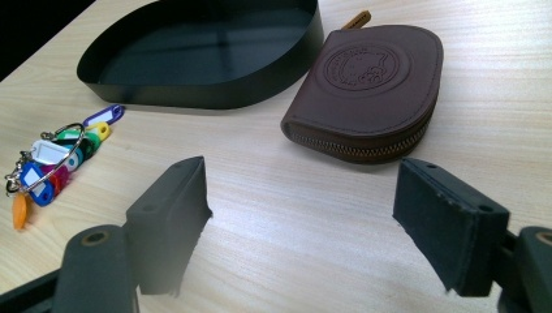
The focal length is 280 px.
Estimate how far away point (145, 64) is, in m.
0.339
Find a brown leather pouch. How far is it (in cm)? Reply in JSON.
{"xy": [357, 116], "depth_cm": 16.4}
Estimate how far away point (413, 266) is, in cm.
13.5
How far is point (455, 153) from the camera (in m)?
0.161
